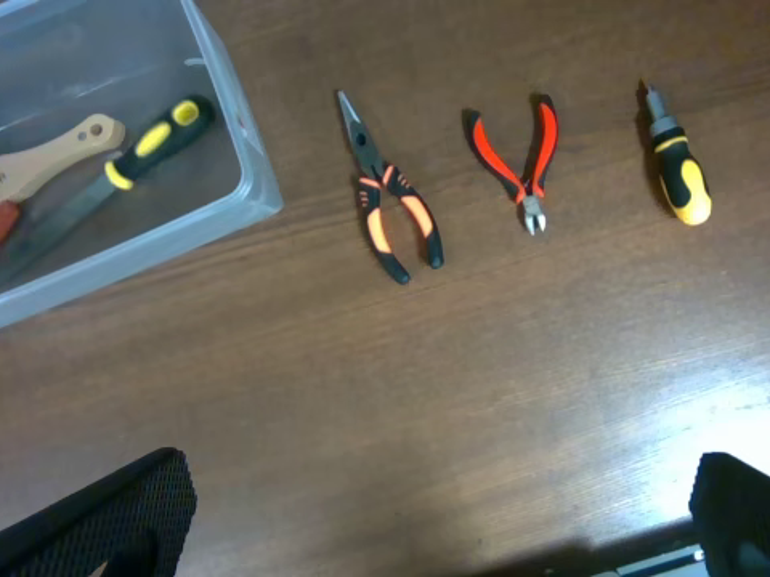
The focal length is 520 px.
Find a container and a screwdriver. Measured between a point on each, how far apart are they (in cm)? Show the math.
Container: at (45, 63), depth ≈ 40.0 cm
Screwdriver: at (682, 181), depth ≈ 40.0 cm
Offset across the image ≈ 50.2 cm
Depth offset = 40.0 − 40.0 = 0.0 cm
Total distance = √(offset across the image² + depth offset²) = √(50.2² + 0.0²) = 50.2 cm
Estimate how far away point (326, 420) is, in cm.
42.7
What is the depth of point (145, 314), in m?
0.44
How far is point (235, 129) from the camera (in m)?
0.34
